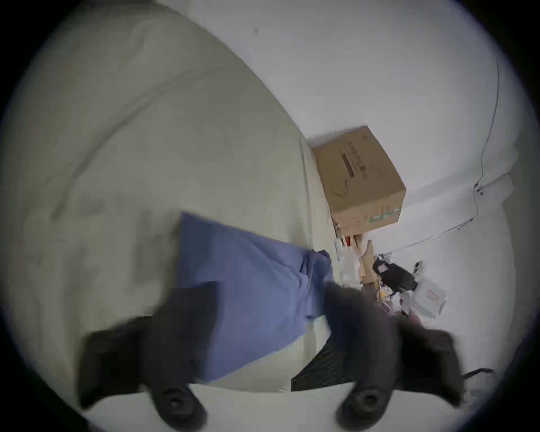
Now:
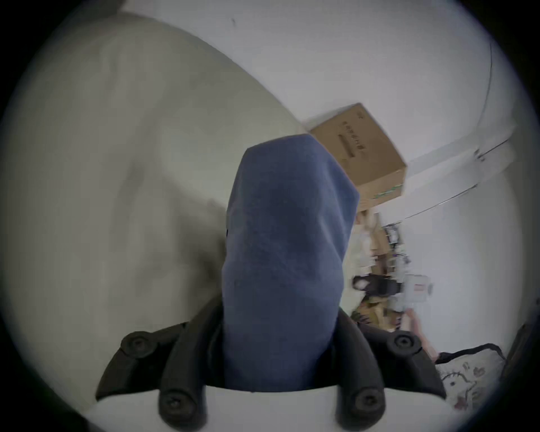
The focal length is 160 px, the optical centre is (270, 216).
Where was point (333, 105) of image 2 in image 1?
[340, 125]
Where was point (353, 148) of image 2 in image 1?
[355, 168]
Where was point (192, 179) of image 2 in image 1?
[187, 143]
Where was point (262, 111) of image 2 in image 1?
[270, 115]
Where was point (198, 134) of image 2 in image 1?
[203, 110]
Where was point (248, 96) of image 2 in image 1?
[259, 98]
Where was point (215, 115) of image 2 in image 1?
[223, 101]
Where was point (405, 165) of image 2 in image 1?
[404, 188]
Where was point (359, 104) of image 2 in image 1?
[366, 126]
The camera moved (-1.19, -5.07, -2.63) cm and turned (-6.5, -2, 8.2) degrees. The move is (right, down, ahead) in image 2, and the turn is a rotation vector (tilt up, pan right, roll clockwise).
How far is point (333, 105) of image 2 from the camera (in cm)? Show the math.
Same point in image 1: (340, 125)
Lens distortion: too large to triangulate
Depth ≈ 89.2 cm
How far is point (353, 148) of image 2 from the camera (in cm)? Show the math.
Same point in image 1: (355, 168)
Lens distortion: too large to triangulate
Depth ≈ 89.4 cm
